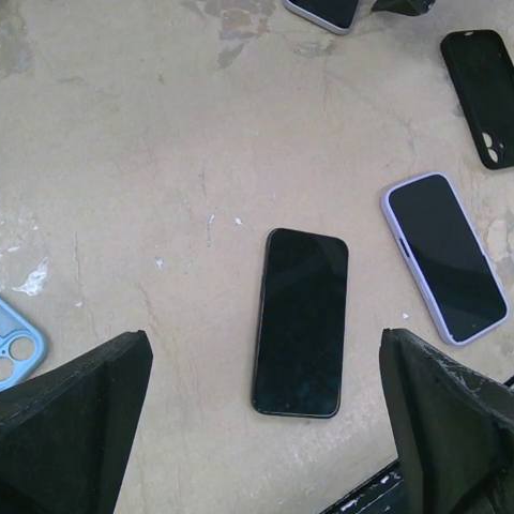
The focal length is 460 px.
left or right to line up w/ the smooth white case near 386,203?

Right.

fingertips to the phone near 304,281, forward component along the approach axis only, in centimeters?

16 cm.

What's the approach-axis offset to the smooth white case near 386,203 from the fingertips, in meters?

0.23 m.

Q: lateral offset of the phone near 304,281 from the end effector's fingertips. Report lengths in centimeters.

Right 2 cm.

